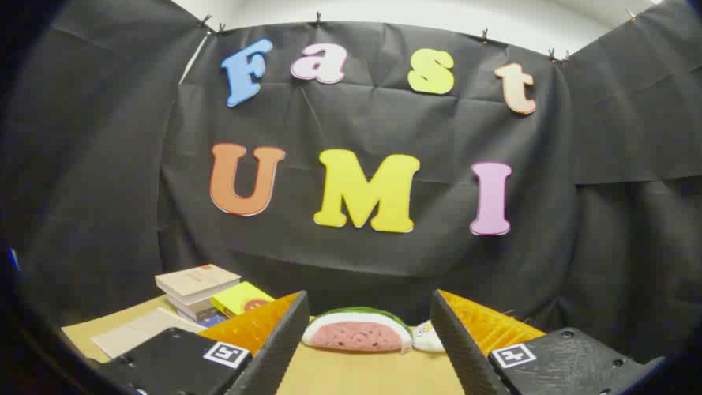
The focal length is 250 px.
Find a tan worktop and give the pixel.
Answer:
(332, 389)

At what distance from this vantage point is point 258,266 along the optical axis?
881 millimetres

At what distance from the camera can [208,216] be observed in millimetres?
907

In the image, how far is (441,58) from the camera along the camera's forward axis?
83.3cm

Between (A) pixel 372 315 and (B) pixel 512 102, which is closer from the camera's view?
(A) pixel 372 315

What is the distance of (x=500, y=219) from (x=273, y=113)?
38.27 inches

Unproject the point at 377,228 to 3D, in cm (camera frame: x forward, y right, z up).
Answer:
(85.9, 9.0, -12.2)

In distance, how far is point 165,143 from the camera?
90.6 centimetres

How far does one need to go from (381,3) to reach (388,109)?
69.0 centimetres

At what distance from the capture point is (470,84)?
83.1cm

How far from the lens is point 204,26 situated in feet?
2.813

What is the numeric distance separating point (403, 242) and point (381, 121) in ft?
1.621

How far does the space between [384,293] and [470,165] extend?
60.9cm

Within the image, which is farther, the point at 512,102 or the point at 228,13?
the point at 228,13

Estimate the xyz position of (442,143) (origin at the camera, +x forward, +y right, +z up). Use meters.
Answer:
(0.844, 0.323, 0.219)

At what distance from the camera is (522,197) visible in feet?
2.644

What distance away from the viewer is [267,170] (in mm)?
902
